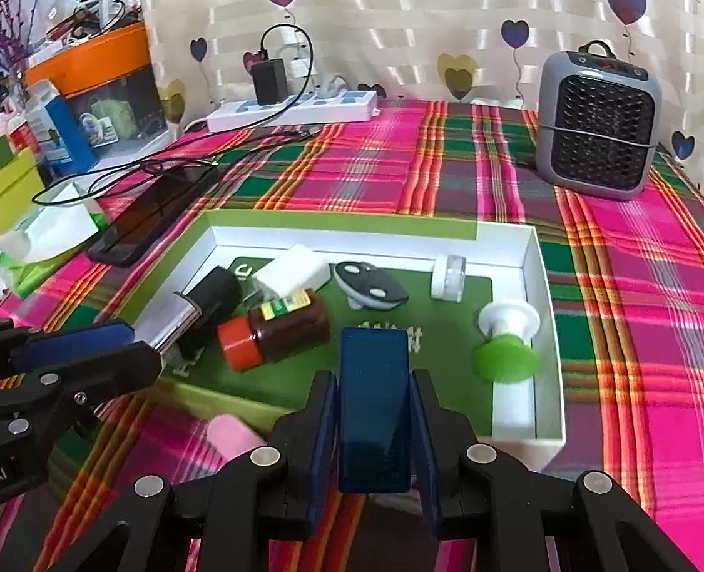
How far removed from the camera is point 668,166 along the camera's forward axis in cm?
36.1

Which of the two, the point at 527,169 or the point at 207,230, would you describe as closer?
the point at 207,230

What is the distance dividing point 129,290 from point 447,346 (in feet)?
0.796

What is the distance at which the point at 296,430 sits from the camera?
3.46 inches

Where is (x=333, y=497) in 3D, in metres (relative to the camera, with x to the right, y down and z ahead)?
(-0.009, 0.093, 0.152)

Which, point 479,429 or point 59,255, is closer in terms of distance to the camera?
point 479,429

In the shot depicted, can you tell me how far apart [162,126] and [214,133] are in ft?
0.465

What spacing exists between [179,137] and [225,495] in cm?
63.0

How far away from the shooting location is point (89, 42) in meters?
0.382

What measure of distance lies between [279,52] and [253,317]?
0.523 metres

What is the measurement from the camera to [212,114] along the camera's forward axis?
52.4 centimetres

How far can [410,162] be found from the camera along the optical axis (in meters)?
0.373

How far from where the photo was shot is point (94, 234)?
12.69 inches

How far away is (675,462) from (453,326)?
152mm

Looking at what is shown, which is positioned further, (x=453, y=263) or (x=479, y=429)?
(x=453, y=263)

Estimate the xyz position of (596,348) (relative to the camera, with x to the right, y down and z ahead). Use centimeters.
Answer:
(14.1, 3.7, 18.9)

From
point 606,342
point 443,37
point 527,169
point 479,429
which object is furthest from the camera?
point 443,37

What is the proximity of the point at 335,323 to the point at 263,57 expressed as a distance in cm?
45.3

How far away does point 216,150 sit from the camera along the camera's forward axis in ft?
1.531

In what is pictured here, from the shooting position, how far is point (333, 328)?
0.726 ft

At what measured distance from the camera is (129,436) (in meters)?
0.179

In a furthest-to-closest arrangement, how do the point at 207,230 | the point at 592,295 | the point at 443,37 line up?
the point at 443,37 → the point at 207,230 → the point at 592,295

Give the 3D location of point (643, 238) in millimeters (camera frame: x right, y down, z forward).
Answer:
(247, -41, 257)
